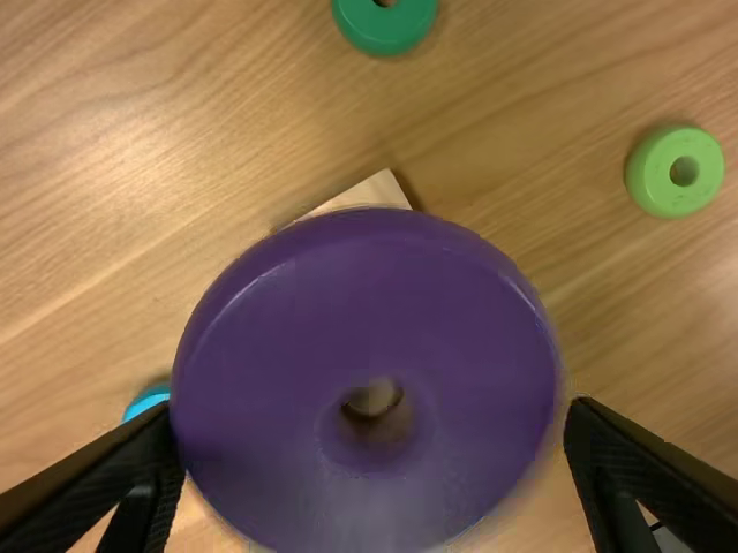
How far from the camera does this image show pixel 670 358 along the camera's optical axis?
11.70 inches

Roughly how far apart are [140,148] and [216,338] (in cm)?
23.1

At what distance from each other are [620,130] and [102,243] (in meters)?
0.321

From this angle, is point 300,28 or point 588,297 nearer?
point 300,28

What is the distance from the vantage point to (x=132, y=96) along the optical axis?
10.09 inches

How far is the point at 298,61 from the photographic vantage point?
257 millimetres

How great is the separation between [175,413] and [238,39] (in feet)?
0.786

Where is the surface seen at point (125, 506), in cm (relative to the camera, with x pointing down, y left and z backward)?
(3.4, 3.6, -6.6)

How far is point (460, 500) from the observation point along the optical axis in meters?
0.091

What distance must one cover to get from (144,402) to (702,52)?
39.3 cm

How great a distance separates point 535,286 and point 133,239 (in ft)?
0.818

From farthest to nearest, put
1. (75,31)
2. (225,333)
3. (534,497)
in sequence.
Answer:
(534,497), (75,31), (225,333)

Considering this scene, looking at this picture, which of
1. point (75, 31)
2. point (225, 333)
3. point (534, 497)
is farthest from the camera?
point (534, 497)

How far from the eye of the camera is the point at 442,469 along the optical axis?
0.292 ft

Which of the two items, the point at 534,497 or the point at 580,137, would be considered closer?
the point at 580,137

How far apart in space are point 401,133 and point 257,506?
22.5cm

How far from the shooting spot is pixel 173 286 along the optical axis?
0.276 m

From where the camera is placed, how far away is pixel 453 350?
3.22 inches

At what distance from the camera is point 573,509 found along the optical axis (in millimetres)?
313

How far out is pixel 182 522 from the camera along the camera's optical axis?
11.90 inches

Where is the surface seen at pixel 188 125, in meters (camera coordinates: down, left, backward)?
(-0.087, 0.107, -0.260)

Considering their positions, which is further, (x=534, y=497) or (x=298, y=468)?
(x=534, y=497)

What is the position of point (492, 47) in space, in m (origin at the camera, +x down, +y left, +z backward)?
(-0.132, -0.070, -0.260)
